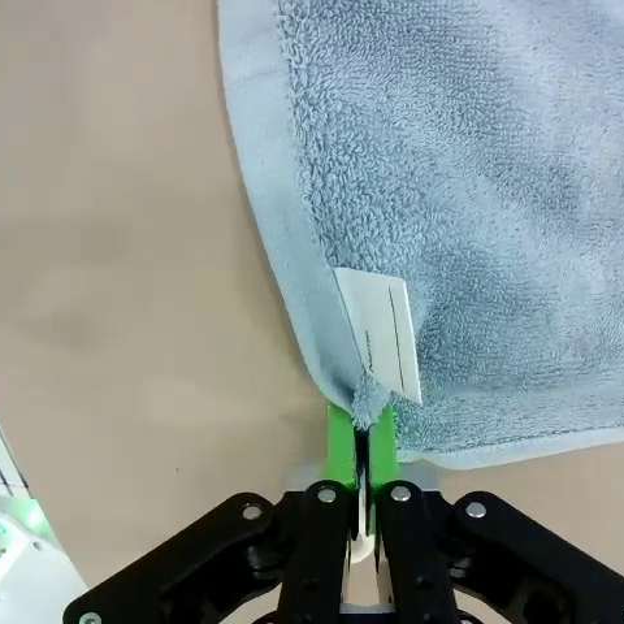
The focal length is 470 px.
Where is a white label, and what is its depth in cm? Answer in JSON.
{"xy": [380, 336], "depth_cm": 13.4}
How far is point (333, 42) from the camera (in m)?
0.111
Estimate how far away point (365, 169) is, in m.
0.125
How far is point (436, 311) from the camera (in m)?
0.140
